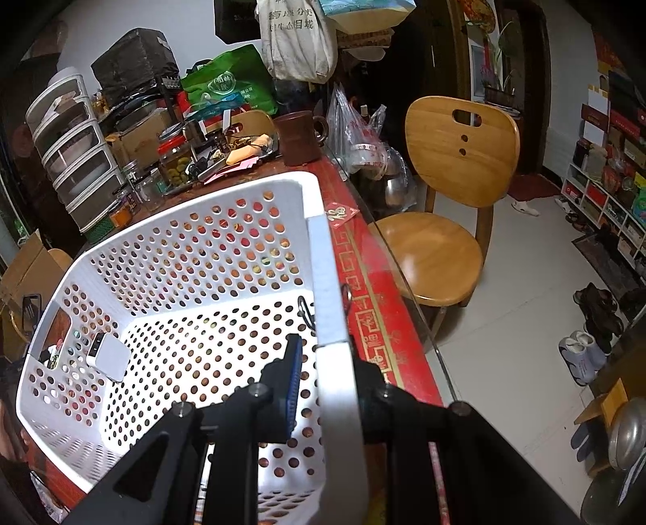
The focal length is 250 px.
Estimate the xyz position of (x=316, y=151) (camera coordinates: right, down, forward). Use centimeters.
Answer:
(-0.9, -28.4, 51.1)

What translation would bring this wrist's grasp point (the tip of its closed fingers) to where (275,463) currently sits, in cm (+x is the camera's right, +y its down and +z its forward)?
(-3.4, 9.9, 1.2)

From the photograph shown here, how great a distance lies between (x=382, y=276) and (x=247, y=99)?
41.38 inches

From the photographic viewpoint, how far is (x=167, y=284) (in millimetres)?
236

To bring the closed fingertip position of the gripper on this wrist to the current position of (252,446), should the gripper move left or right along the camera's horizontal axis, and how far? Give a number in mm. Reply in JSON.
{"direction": "left", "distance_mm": 20}

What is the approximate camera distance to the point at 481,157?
0.573m

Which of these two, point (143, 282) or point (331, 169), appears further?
point (331, 169)

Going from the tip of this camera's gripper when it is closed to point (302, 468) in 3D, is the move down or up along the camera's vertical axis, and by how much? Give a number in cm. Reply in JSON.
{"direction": "down", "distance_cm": 9.9}

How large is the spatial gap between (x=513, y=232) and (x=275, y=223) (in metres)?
1.751

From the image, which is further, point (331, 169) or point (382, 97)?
point (382, 97)

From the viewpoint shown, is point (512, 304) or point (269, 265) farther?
point (512, 304)

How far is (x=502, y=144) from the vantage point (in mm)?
478

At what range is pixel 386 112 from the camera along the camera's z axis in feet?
2.451

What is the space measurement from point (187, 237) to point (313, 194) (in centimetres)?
13.0

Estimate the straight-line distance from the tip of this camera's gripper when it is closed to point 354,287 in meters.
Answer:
0.135

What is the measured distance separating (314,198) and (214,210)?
0.097 m

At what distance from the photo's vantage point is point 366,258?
0.923 ft

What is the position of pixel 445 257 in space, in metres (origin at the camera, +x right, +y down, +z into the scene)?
(0.412, -0.064, 0.746)

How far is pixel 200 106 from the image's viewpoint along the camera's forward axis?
828 millimetres

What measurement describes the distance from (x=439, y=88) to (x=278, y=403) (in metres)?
2.194

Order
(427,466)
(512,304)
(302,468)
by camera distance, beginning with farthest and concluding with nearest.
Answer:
1. (512,304)
2. (302,468)
3. (427,466)

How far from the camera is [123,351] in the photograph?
8.70 inches

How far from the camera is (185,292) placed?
243 millimetres

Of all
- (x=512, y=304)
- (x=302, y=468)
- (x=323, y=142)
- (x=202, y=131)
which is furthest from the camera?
(x=512, y=304)

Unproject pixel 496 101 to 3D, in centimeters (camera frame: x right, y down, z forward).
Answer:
(128.6, -127.7, 111.5)

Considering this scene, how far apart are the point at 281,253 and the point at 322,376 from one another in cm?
15.6

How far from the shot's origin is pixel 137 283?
231 millimetres
